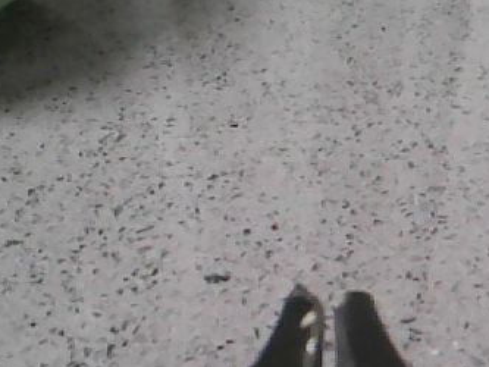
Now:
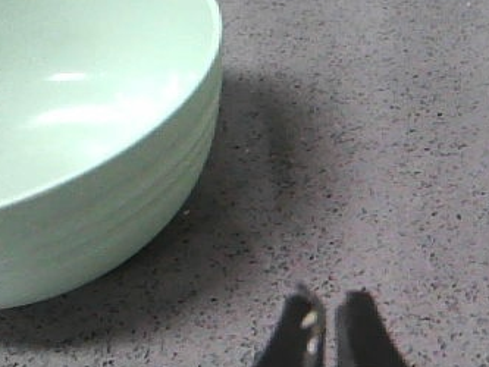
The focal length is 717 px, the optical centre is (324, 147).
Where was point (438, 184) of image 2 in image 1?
[360, 4]
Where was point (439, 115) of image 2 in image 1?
out of view
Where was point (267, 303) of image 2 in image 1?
[142, 93]
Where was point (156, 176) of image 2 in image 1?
out of view
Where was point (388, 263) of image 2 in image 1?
[296, 64]
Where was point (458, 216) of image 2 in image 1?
[382, 29]
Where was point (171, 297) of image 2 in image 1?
[17, 84]
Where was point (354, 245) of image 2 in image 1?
[256, 49]
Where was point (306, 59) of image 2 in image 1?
out of view
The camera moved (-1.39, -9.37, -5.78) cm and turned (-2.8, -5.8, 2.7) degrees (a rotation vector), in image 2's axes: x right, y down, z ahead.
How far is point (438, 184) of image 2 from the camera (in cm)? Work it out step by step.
Same point in image 1: (360, 4)
Lens distortion: small
With the camera's turn undone = (360, 4) rotated by (2.8, 5.8, -2.7) degrees = (426, -38)
Disparity in y = -38 − 184 = -222 px
Pixels from centre = -38 − 147 = -185 px
Depth = (focal length × move down − pixels from centre × move ahead) ÷ disparity = (717 × (-9.37) − (-185) × (-5.78)) ÷ (-222) = (-6718.29 − 1069.3) ÷ (-222) = -7787.59 ÷ (-222) = 35.1 cm
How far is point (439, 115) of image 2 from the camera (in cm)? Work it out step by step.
Same point in image 1: out of view, so can't triangulate
Depth ≈ 39.4 cm
